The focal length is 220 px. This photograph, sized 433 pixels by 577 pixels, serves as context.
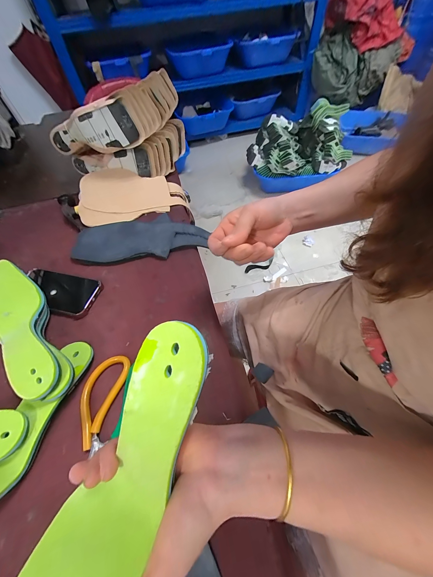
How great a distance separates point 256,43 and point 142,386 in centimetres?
254.3

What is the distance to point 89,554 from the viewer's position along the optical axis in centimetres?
16.3

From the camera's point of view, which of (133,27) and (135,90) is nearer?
(135,90)

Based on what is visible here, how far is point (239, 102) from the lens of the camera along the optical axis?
1897mm

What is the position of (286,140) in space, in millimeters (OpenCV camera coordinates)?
(440, -935, 1383)

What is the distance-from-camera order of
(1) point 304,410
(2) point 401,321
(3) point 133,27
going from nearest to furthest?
1. (2) point 401,321
2. (1) point 304,410
3. (3) point 133,27

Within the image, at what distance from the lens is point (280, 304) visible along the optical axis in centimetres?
43.7

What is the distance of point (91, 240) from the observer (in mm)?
463

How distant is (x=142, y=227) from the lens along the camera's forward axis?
1.564 ft

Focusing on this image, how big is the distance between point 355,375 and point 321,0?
255.3cm

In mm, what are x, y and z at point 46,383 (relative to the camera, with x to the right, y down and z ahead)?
(-204, 114, 264)

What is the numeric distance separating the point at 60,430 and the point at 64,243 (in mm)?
357

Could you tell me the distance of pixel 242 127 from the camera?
2.067 m

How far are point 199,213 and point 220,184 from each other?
516mm

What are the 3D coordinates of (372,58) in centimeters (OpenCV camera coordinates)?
(128.0, -189.4, 180.7)

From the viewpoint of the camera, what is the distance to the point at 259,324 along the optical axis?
440mm

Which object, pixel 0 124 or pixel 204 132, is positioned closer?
pixel 0 124

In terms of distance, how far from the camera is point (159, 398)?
0.157 metres

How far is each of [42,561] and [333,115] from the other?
6.279 feet

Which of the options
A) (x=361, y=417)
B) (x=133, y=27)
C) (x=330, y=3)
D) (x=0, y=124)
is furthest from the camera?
(x=330, y=3)

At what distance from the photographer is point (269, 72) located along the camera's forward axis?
5.929 ft

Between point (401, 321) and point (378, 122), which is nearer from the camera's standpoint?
point (401, 321)

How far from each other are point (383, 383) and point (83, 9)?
2.563 metres
